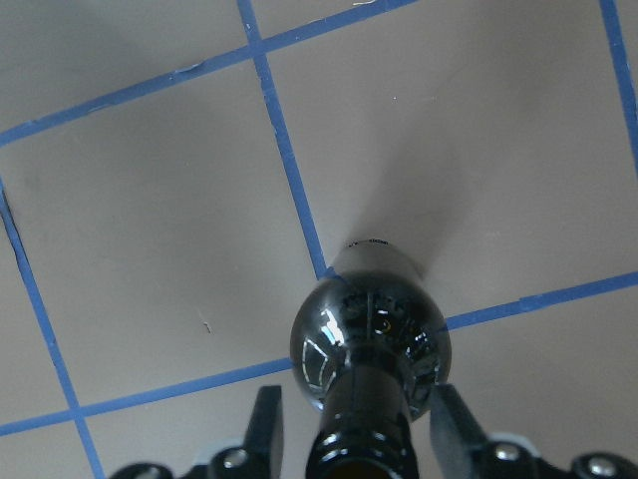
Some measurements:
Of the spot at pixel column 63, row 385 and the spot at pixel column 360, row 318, the spot at pixel column 63, row 385 is lower.
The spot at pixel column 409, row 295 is 0.144 m above the tabletop.
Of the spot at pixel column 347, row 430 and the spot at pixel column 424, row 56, the spot at pixel column 347, row 430 is higher.
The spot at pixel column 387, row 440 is 0.235 m above the tabletop.
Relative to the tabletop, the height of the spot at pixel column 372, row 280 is 0.143 m.
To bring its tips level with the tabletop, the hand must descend 0.198 m.
